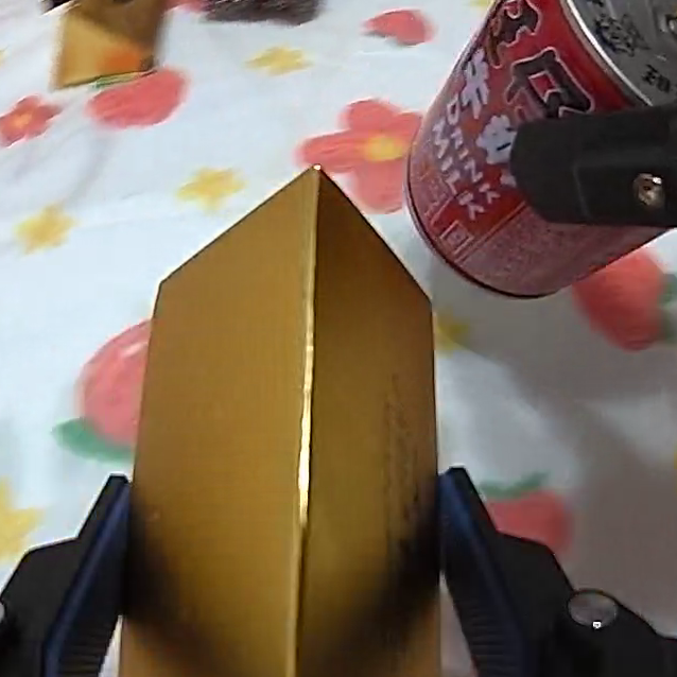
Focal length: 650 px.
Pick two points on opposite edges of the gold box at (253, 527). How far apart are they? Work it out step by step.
Actual span ~ 4.4 cm
Opposite edges: (131, 525), (429, 530)
Span in the image = sqrt((429 - 131)**2 + (530 - 525)**2) = 298 px
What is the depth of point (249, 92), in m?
0.295
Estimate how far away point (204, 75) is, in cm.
30.5
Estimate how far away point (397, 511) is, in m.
0.086
